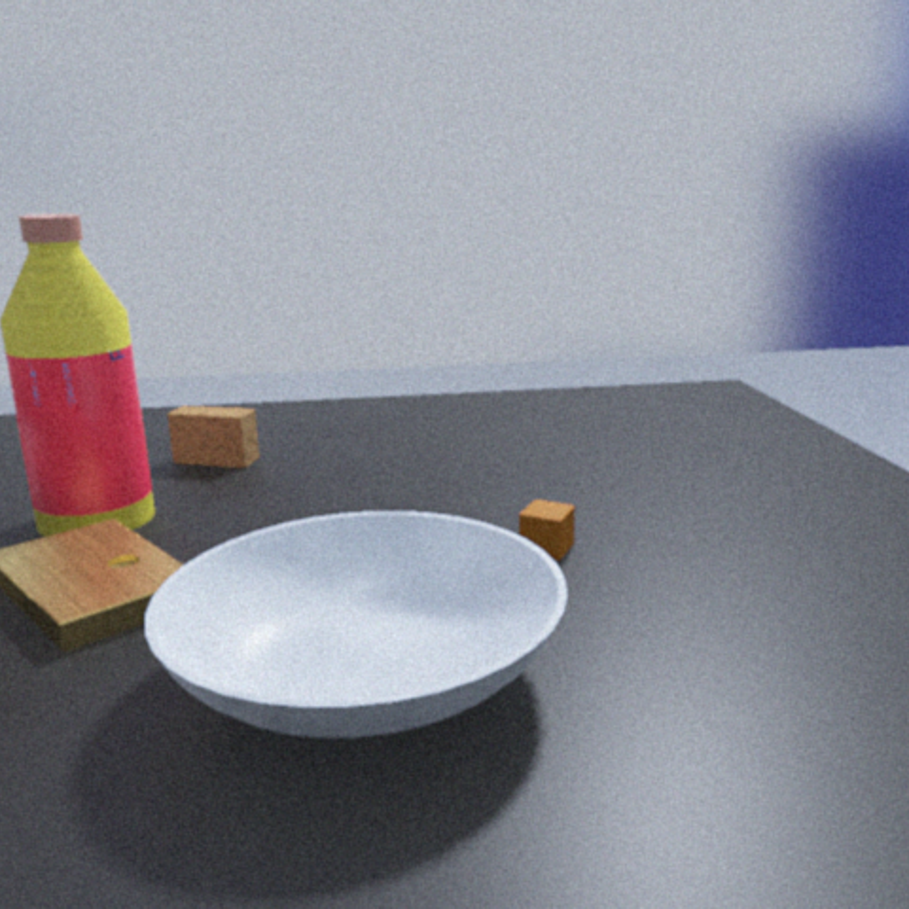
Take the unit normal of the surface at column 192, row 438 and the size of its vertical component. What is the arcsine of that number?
0 deg.

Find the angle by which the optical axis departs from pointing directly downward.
72 deg.

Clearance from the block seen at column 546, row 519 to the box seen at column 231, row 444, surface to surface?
23.4 cm.

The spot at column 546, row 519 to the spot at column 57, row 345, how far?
27.5 cm.

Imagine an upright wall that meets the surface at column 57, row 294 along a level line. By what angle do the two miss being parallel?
29 deg.

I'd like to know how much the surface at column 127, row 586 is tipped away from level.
0 deg.

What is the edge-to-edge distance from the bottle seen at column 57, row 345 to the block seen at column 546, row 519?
22.6 cm.

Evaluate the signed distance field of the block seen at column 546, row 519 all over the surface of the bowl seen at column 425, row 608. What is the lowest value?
5.4 cm.

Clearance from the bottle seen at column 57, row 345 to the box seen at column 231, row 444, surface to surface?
7.0 cm.

